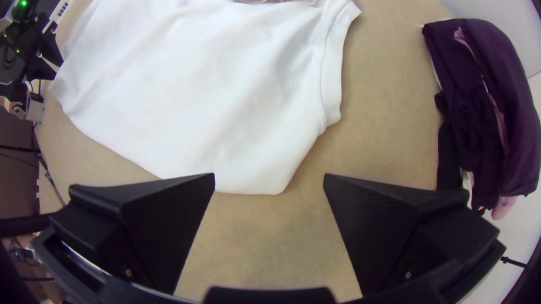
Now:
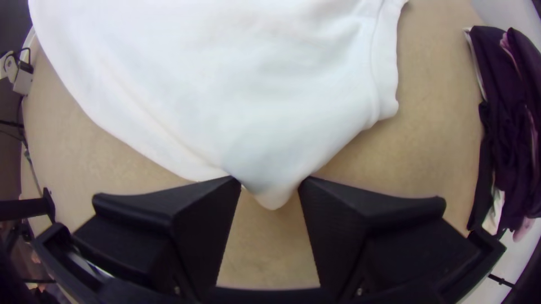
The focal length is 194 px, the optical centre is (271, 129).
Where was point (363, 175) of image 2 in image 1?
[313, 163]
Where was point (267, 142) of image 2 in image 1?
[239, 145]
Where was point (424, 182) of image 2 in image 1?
[371, 167]
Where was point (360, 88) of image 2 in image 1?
[300, 103]
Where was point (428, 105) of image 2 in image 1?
[371, 105]
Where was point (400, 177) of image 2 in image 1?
[346, 164]
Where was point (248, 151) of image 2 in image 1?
[228, 152]
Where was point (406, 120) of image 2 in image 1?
[348, 120]
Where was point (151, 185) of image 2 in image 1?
hidden
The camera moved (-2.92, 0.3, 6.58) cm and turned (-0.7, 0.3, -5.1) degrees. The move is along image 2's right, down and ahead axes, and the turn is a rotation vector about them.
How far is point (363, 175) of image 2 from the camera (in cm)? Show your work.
Match in image 1: (313, 163)
Lens distortion: too large to triangulate
Depth by eye: about 12.9 cm
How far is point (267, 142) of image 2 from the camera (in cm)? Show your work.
Match in image 1: (239, 145)
Lens distortion: small
Without the rotation = (239, 145) rotated by (0.7, -0.3, 5.1) degrees = (237, 140)
Disparity in x = 237 - 267 = -30 px
Pixels from centre = 237 - 271 = -34 px
Depth = (focal length * move right - pixels from centre * move ahead) / disparity = (194 * (-2.92) - (-34) * 6.58) / (-30) = (-566.48 - (-223.72)) / (-30) = -342.76 / (-30) = 11.4 cm
